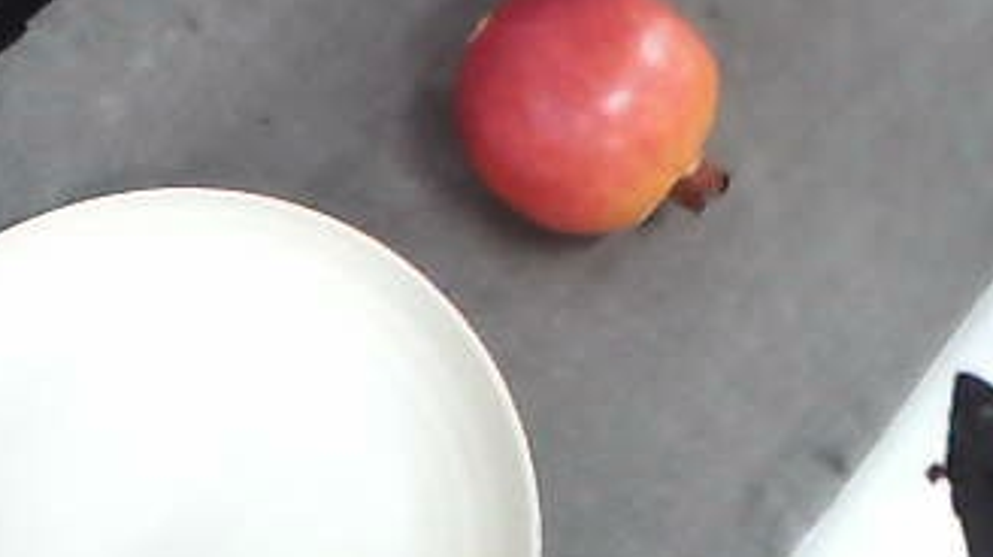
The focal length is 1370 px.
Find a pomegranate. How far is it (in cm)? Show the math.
Pixel: (585, 92)
Edges: (457, 115), (717, 92)
Apparent size = √((717 - 457)² + (115 - 92)²) = 261 px
Physical size ≈ 8.0 cm
Distance = focal length · physical size / apparent size = 1370 · 8.0 / 261 = 42.0 cm
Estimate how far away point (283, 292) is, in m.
0.42
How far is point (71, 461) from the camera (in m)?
0.40
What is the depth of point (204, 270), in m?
0.42
